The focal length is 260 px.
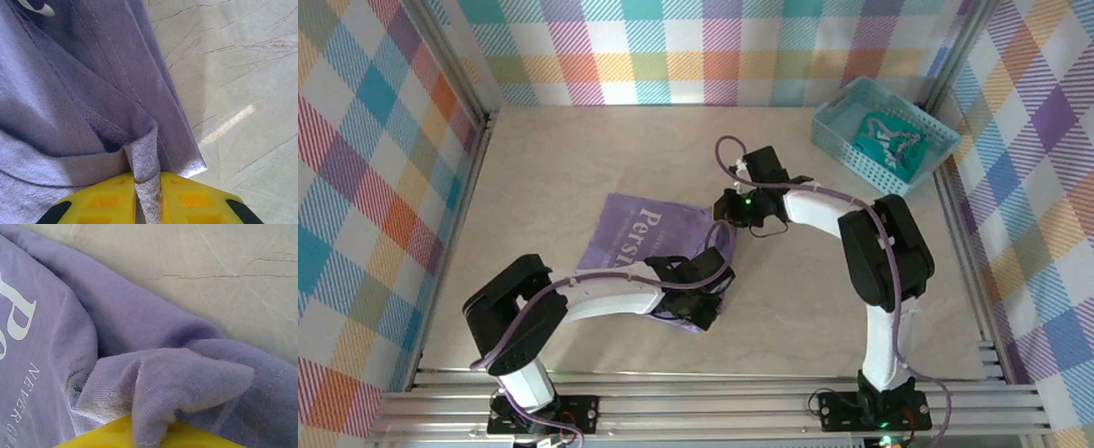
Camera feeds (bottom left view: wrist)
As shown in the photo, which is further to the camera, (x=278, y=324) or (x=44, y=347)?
(x=44, y=347)

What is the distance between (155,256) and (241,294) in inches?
1.88

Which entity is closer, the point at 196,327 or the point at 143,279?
the point at 196,327

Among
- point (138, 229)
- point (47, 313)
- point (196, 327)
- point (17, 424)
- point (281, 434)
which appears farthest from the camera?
point (17, 424)

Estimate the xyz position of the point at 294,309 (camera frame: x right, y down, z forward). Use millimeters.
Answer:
(54, -10, 98)

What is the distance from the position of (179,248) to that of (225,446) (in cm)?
9.0

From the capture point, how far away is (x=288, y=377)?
8.8 centimetres

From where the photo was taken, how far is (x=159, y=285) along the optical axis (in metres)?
0.13

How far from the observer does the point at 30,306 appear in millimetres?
176

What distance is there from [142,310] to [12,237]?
13.8cm

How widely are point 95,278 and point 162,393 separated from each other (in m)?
0.09

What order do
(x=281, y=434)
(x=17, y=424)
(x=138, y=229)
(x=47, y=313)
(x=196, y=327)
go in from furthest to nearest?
1. (x=17, y=424)
2. (x=47, y=313)
3. (x=138, y=229)
4. (x=196, y=327)
5. (x=281, y=434)

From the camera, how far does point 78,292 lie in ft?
0.50

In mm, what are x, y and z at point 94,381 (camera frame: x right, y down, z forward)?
(-21, 17, 100)

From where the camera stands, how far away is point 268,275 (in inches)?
4.04

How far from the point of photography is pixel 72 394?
121mm

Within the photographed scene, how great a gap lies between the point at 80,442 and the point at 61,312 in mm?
88

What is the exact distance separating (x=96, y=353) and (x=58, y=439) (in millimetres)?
75

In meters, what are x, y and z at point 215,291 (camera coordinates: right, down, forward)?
(0.029, -0.020, 0.116)

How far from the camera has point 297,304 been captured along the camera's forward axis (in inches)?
3.84

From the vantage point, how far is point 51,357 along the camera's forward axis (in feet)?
0.44

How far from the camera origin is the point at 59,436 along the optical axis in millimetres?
166

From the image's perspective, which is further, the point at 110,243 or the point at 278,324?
the point at 110,243
